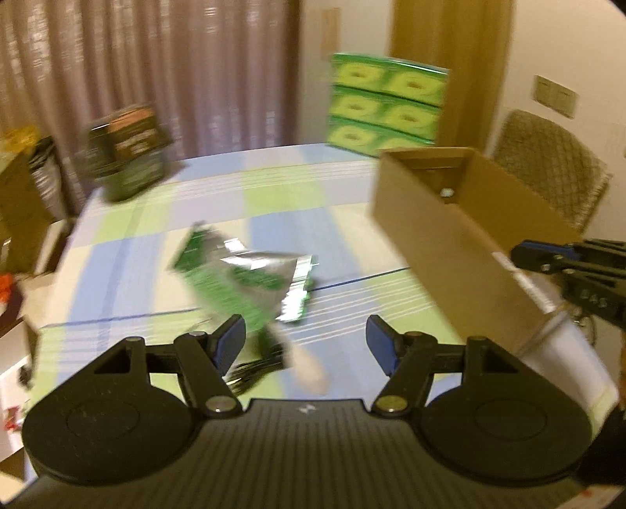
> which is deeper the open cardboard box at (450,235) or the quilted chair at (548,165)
The quilted chair.
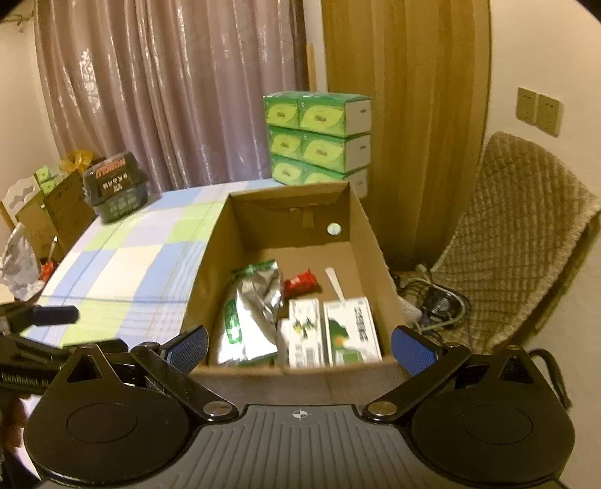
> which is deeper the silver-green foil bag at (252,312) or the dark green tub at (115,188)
The dark green tub.
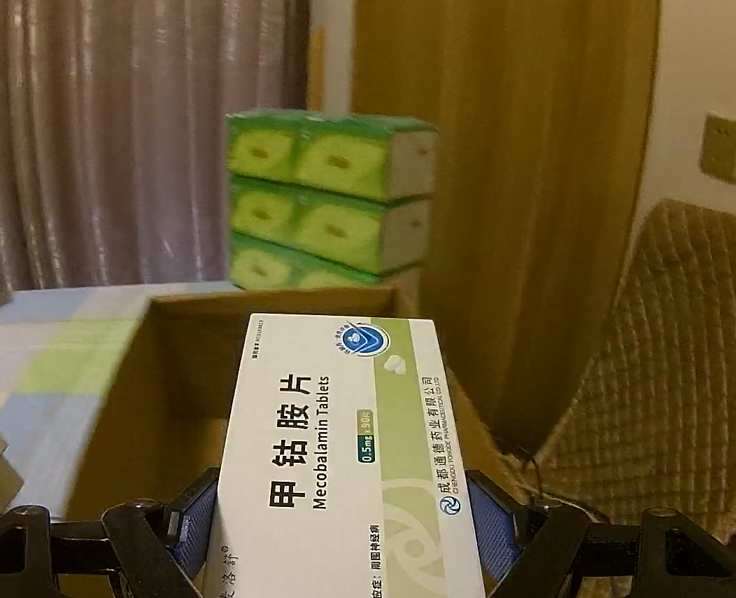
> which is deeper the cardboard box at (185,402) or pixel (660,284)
Pixel (660,284).
